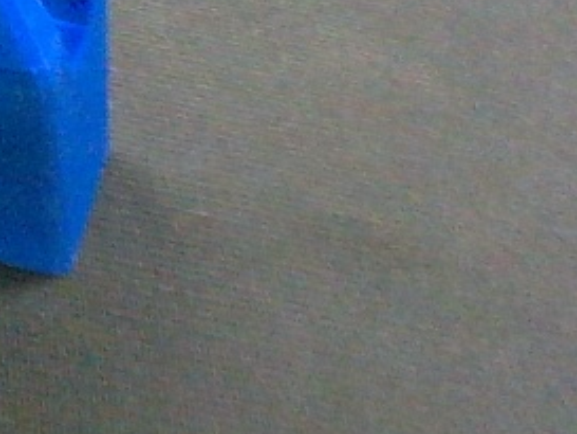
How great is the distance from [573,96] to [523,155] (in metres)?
0.032

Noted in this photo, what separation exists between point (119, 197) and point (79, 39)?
81 millimetres

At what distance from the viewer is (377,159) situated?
258 millimetres

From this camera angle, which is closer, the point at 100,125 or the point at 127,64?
the point at 100,125

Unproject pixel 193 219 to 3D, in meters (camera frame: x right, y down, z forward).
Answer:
(-0.027, 0.001, 0.234)

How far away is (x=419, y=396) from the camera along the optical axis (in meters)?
0.221

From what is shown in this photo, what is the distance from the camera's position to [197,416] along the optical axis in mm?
206

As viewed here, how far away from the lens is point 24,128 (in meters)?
0.155

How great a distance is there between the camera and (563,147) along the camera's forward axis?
0.274 metres

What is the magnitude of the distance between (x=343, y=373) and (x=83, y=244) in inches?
3.01

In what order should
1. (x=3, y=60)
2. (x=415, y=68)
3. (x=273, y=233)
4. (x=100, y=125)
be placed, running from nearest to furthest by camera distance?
(x=3, y=60), (x=100, y=125), (x=273, y=233), (x=415, y=68)

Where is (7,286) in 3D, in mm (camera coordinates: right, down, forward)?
(-73, 18, 213)

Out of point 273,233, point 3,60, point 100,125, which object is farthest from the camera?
point 273,233

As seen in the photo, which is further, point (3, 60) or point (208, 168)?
point (208, 168)

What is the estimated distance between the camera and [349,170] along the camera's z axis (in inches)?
10.00

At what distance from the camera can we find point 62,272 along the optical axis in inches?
8.33

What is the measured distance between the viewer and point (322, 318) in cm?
22.7

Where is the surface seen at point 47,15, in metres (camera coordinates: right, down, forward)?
(-0.043, -0.036, 0.150)

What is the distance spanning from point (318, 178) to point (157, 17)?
0.075 meters

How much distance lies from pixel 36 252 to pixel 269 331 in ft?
0.210

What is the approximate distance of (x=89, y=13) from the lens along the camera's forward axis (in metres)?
0.162

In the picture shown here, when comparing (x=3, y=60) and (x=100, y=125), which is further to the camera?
(x=100, y=125)

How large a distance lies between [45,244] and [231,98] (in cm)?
8.8
